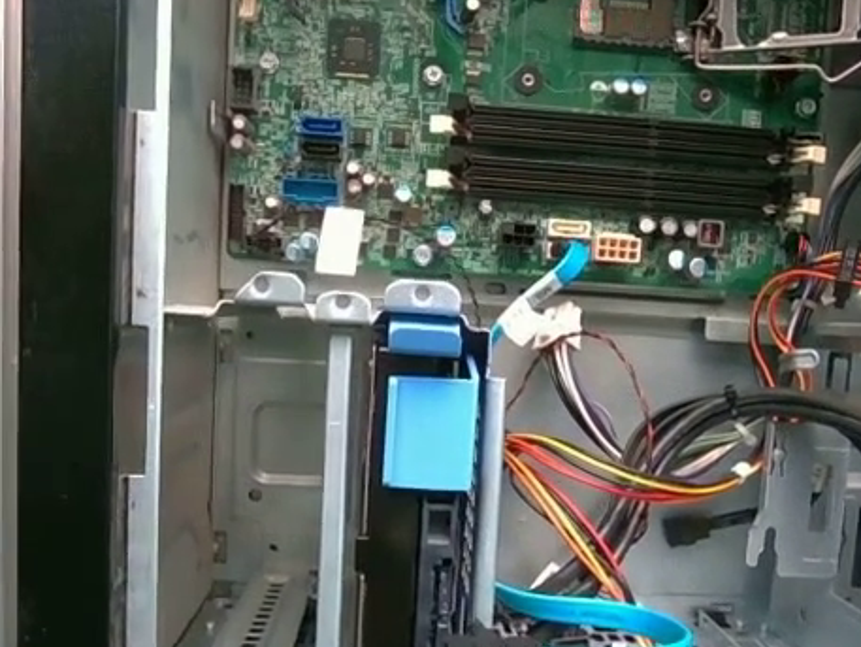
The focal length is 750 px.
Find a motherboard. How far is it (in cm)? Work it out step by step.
Location: (479, 83)
Endpoints: (228, 107), (818, 107)
Span in the image = 818 − 228 = 590 px
Physical span ≈ 24.2 cm
Distance = focal length × physical span ÷ span in the image = 750 × 24.2 ÷ 590 = 30.8 cm
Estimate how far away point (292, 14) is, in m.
0.290
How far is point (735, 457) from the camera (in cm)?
33.9
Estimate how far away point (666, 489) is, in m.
0.261
